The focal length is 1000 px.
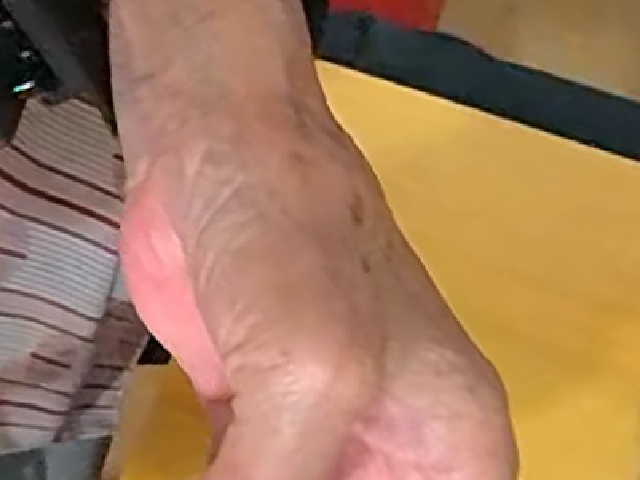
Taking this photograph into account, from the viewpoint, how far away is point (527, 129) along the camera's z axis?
372 millimetres

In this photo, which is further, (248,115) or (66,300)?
(66,300)

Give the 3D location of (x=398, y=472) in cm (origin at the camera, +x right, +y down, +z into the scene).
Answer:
(1.5, 4.6, 19.7)

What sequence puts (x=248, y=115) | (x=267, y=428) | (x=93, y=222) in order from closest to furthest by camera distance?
(x=267, y=428) → (x=248, y=115) → (x=93, y=222)

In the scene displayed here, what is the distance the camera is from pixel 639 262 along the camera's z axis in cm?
35.3

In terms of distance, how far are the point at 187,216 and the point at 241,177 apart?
0.01m

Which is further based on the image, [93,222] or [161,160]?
[93,222]

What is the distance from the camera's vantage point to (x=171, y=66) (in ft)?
0.66

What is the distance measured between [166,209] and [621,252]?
207mm

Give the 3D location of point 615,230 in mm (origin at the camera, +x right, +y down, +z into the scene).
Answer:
(98, -2, 357)

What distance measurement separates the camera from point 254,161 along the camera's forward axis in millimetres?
182

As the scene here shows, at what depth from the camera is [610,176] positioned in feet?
1.19

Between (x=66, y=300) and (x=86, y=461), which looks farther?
(x=86, y=461)

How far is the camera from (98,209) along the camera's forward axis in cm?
33.4

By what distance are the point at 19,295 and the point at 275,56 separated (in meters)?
0.16

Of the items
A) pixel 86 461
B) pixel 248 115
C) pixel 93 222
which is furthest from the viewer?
pixel 86 461

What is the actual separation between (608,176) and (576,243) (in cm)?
2.5

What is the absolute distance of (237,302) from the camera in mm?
171

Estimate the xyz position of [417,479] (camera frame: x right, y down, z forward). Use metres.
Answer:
(0.018, 0.046, 0.195)

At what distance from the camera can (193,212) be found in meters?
0.18

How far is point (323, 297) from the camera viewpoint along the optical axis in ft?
0.55

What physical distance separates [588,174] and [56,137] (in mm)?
182
